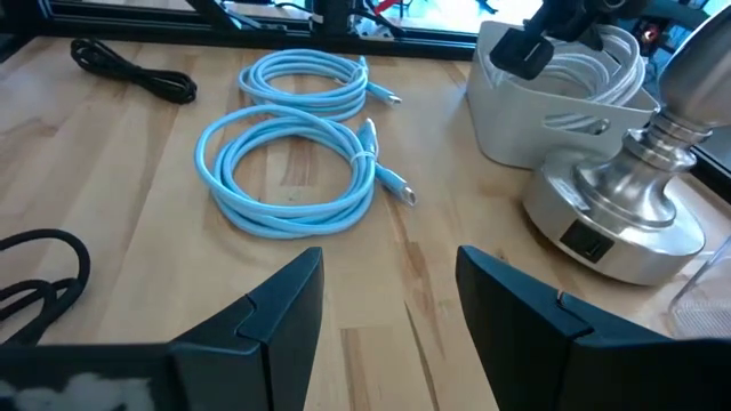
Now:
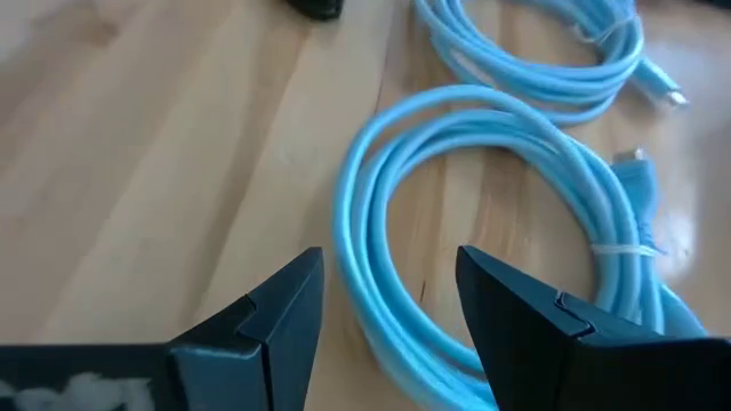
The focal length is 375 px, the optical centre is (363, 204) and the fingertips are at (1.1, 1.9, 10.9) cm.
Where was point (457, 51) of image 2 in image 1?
[262, 99]
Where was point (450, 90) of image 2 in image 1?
[250, 109]
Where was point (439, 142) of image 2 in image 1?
[256, 137]
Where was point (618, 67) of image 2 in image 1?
[351, 87]
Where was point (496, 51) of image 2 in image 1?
[284, 94]
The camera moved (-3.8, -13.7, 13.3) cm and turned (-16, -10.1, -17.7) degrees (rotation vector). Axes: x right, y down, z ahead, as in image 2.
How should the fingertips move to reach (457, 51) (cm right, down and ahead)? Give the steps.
Match in image 1: (262, 99)
Lens distortion: small
Corrected for the turn = (262, 99) rotated by (16, 10.1, 17.7) degrees = (378, -41)
Disparity in y = -41 - 51 = -92 px
Pixels from centre = -41 - 204 = -245 px
Depth = (focal length * move down - pixels from centre * move ahead) / disparity = (375 * (-13.7) - (-245) * 13.3) / (-92) = (-5137.5 - (-3258.5)) / (-92) = -1879 / (-92) = 20.4 cm
Right of the camera = (x - centre x) * depth / focal length = (457 - 363) * 20.4 / 375 = 5.1 cm
Down from the camera = (y - centre y) * depth / focal length = (51 - 204) * 20.4 / 375 = -8.3 cm
From the fingertips = (right, down, depth) - fingertips = (5.1, -8.3, 20.4) - (1.1, 1.9, 10.9) = (4.0, -10.2, 9.5) cm
Between the fingers? no
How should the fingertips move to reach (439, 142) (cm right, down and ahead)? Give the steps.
Match in image 1: (256, 137)
Lens distortion: small
Corrected for the turn = (256, 137) rotated by (16, 10.1, 17.7) degrees = (361, 3)
Disparity in y = 3 - 142 = -139 px
Pixels from centre = 3 - 204 = -201 px
Depth = (focal length * move down - pixels from centre * move ahead) / disparity = (375 * (-13.7) - (-201) * 13.3) / (-139) = (-5137.5 - (-2673.3)) / (-139) = -2464.2 / (-139) = 17.7 cm
Right of the camera = (x - centre x) * depth / focal length = (439 - 363) * 17.7 / 375 = 3.6 cm
Down from the camera = (y - centre y) * depth / focal length = (142 - 204) * 17.7 / 375 = -2.9 cm
From the fingertips = (right, down, depth) - fingertips = (3.6, -2.9, 17.7) - (1.1, 1.9, 10.9) = (2.5, -4.8, 6.8) cm
Between the fingers? no
